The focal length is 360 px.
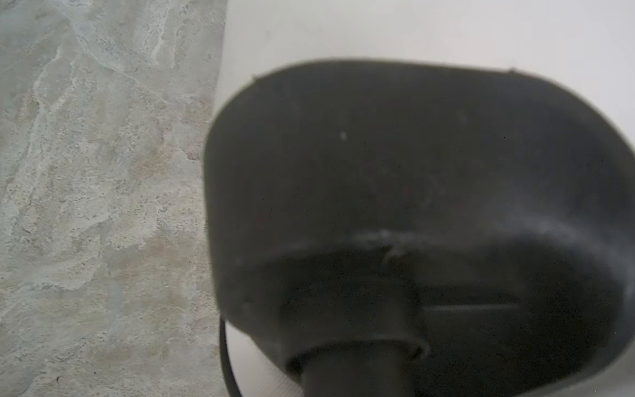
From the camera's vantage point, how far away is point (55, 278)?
0.265m

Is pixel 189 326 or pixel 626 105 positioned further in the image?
pixel 189 326

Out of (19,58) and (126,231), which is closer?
(126,231)

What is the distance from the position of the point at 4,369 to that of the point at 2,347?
1.3cm

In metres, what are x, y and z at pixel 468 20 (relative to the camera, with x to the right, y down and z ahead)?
(0.026, -0.028, 0.064)

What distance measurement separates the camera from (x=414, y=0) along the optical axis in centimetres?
6.6

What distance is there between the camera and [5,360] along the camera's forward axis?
0.237m

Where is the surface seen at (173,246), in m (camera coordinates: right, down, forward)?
(-0.106, 0.036, 0.281)

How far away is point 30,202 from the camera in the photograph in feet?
0.959

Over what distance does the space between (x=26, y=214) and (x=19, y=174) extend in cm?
3.4

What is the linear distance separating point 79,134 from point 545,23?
0.348 meters

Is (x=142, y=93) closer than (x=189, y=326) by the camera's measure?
No

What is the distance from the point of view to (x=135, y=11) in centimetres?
40.1

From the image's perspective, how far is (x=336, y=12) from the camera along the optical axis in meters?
0.069

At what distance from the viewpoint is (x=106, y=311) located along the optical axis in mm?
255

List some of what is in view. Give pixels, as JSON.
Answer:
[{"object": "black wheel housing", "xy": [418, 170]}]

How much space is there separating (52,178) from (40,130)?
0.044 m

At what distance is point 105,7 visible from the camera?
0.400 metres
